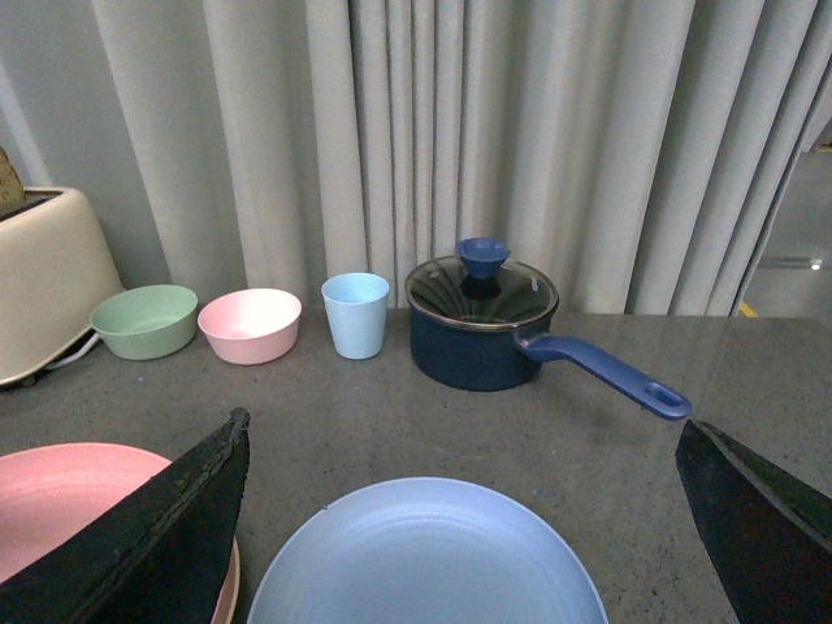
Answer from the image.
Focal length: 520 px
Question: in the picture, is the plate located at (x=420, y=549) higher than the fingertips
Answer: no

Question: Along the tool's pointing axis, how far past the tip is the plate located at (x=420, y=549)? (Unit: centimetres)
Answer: 17.3 centimetres

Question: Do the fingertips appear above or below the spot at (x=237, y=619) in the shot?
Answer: above

